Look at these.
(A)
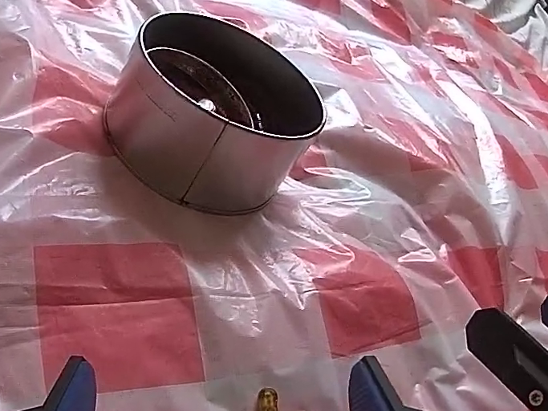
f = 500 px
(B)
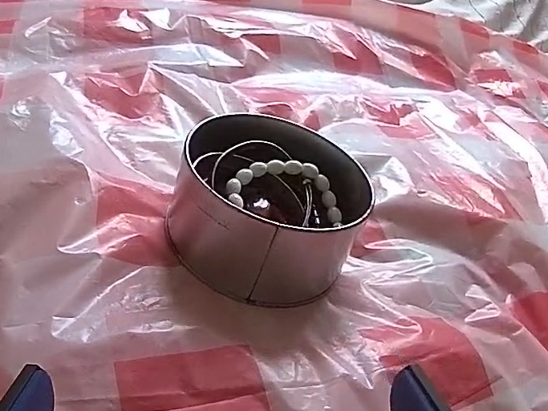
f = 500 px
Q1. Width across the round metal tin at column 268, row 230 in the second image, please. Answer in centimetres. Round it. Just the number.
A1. 9

